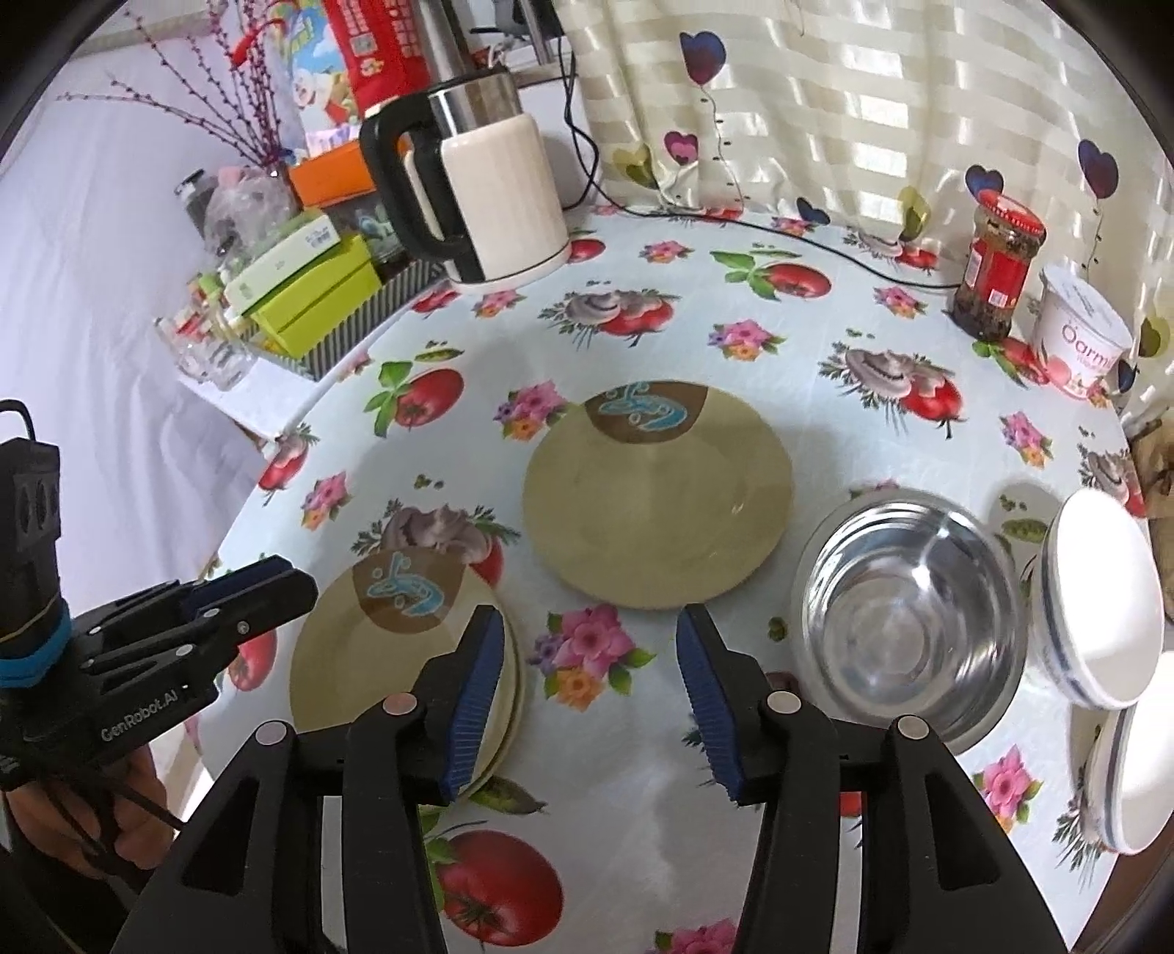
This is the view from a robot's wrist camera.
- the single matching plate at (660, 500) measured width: 148 millimetres
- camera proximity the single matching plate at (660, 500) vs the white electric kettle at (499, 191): the single matching plate
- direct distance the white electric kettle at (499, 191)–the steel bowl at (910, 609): 457 millimetres
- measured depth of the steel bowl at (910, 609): 184 millimetres
